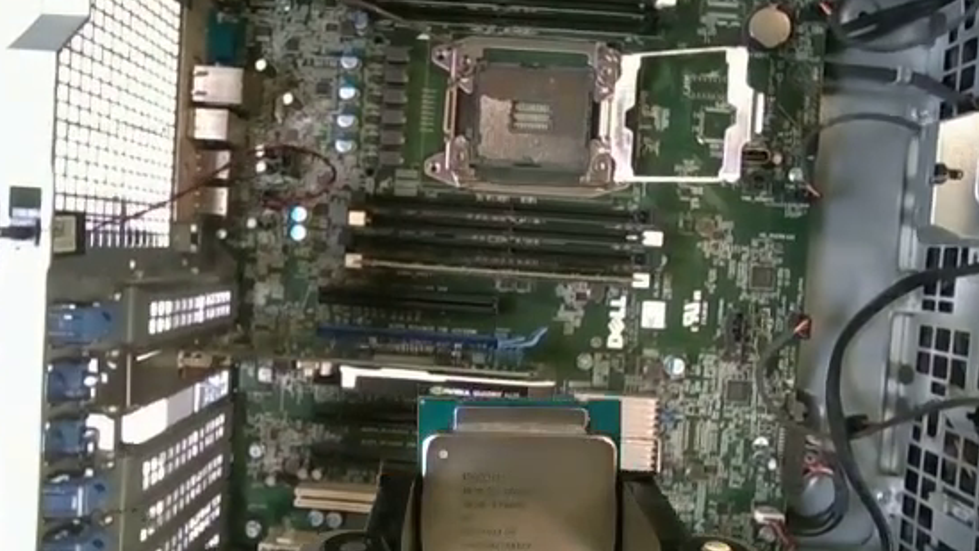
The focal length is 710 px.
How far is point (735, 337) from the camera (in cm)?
35.4
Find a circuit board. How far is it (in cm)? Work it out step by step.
Location: (530, 188)
Opposite edges: (240, 232), (809, 234)
Size in the image = √((809 − 240)² + (234 − 232)²) = 569 px
Real size ≈ 28.8 cm
Distance = focal length × real size / size in the image = 710 × 28.8 / 569 = 35.9 cm
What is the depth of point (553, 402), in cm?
16.5
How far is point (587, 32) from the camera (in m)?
0.350
